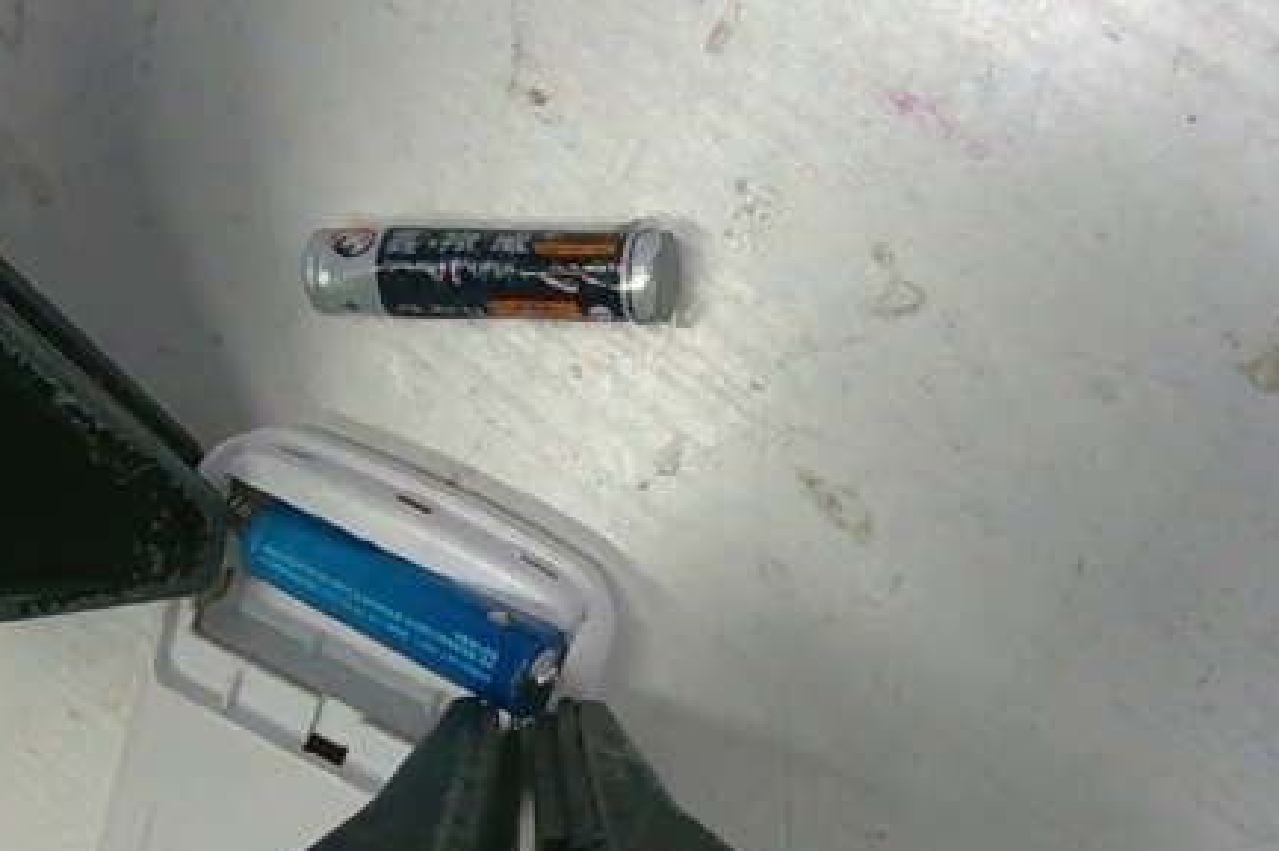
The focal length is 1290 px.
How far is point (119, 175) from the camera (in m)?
0.162
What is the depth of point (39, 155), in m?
0.165
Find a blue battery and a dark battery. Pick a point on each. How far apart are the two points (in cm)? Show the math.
Blue battery: pixel (394, 604), depth ≈ 15.0 cm
Dark battery: pixel (494, 267), depth ≈ 13.9 cm
Difference in the image plane ≈ 3.9 cm
Depth difference = 15.0 - 13.9 = 1.1 cm
Straight-line distance = √(difference in the image plane² + depth difference²) = √(3.9² + 1.1²) = 4.1 cm
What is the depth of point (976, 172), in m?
0.129
